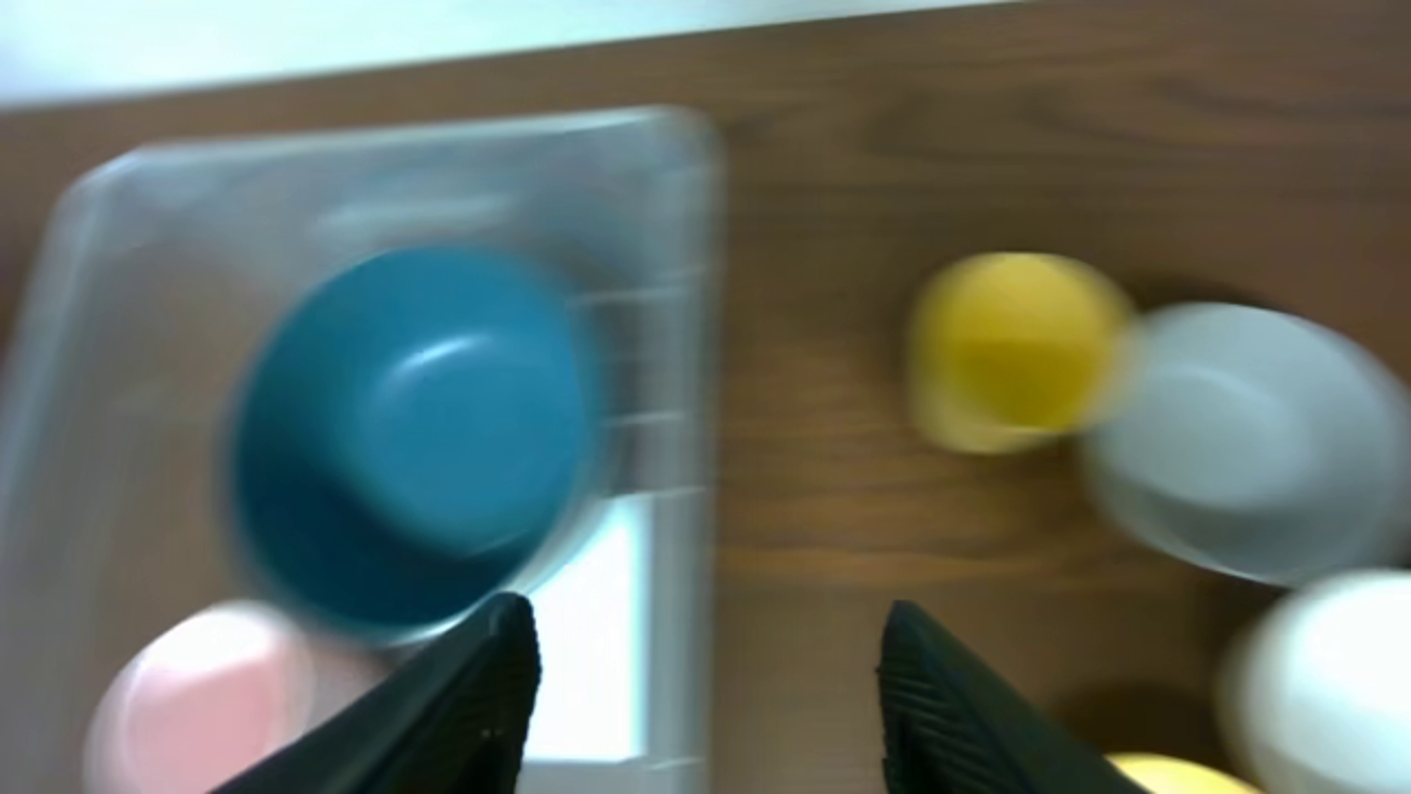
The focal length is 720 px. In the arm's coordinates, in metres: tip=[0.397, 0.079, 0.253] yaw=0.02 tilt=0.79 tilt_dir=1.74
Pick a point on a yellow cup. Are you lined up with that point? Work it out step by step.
Yellow cup: at (1021, 318)
Spot straight below the gripper: (784, 657)
Offset right in the picture ~ 0.114 m
Offset up in the picture ~ 0.144 m
Picture right, in the arm's axes = (cos(yaw), sin(yaw)) = (cos(0.02), sin(0.02)) = (1.000, 0.020)
Picture up, in the arm's axes = (-sin(yaw), cos(yaw)) = (-0.020, 1.000)
Move = offset right * picture right + offset up * picture up = 0.114 * (1.000, 0.020) + 0.144 * (-0.020, 1.000) = (0.111, 0.146) m
New position = tip + move = (0.397, 0.079) + (0.111, 0.146) = (0.508, 0.225) m
Length of the move = sqrt(0.111**2 + 0.146**2) = 0.183 m
Lined up (within 0.02 m)? 0.183 >= 0.02, so no
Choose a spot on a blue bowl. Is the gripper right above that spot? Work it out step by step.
Blue bowl: at (419, 442)
Spot straight below the gripper: (784, 657)
Offset right in the picture ~ -0.179 m
Offset up in the picture ~ 0.102 m
Picture right, in the arm's axes = (cos(yaw), sin(yaw)) = (cos(0.02), sin(0.02)) = (1.000, 0.020)
Picture up, in the arm's axes = (-sin(yaw), cos(yaw)) = (-0.020, 1.000)
Move = offset right * picture right + offset up * picture up = -0.179 * (1.000, 0.020) + 0.102 * (-0.020, 1.000) = (-0.181, 0.098) m
New position = tip + move = (0.397, 0.079) + (-0.181, 0.098) = (0.216, 0.177) m
Length of the move = sqrt((-0.181)**2 + 0.098**2) = 0.206 m
Lined up (within 0.02 m)? 0.206 >= 0.02, so no
